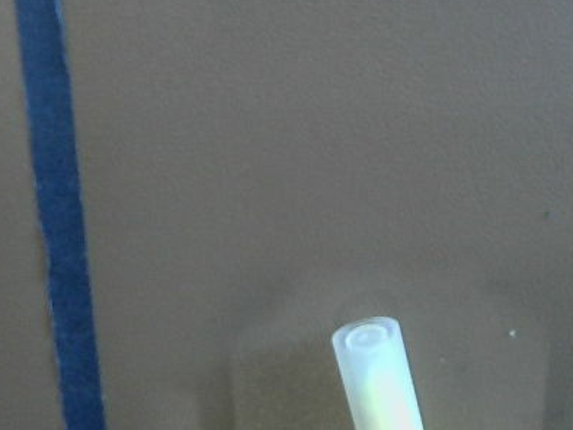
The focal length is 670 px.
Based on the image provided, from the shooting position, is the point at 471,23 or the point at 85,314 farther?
the point at 85,314

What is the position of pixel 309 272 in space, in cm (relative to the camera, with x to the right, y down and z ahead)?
(0.5, 1.3, 15.6)

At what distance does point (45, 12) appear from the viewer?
0.142m

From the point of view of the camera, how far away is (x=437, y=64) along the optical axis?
5.55 inches

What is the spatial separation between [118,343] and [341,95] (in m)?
0.078

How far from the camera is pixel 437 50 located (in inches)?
5.51

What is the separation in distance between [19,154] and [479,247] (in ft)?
0.343

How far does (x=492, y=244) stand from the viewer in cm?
15.2

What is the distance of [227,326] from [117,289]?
2.7 centimetres

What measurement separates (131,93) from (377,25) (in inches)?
2.15

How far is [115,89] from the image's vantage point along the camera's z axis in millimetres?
146

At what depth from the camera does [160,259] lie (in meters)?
0.157

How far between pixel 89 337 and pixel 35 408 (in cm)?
2.4

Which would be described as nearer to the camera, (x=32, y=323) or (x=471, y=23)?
(x=471, y=23)

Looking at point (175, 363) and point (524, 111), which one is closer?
point (524, 111)

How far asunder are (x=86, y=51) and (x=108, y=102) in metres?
0.011

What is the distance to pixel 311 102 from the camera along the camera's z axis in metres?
0.145

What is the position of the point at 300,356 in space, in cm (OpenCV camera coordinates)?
(0.3, 3.4, 16.2)

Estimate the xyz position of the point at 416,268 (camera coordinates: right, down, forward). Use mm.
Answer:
(30, 12, 154)

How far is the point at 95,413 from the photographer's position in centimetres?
16.9

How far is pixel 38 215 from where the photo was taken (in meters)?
0.155
